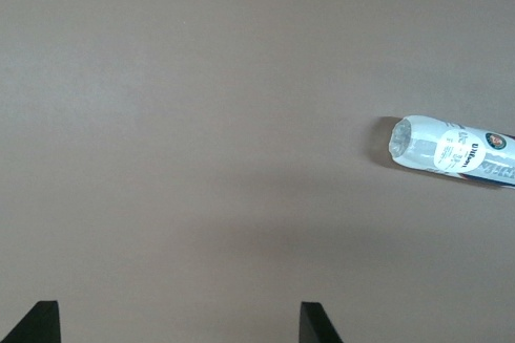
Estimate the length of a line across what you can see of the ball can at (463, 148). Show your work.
True size ~ 7.1 cm
Edge pixels: (457, 178), (468, 127)
Size in the image = sqrt((468 - 457)**2 + (178 - 127)**2) = 52 px
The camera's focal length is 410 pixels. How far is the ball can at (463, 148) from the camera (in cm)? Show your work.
Distance from the camera = focal length * true size / size in the image = 410 * 7.1 / 52 = 56.0 cm
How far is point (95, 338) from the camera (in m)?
0.647
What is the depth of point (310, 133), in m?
0.619
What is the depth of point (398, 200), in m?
0.634
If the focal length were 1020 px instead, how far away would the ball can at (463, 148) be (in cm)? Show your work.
Distance from the camera = focal length * true size / size in the image = 1020 * 7.1 / 52 = 139.3 cm
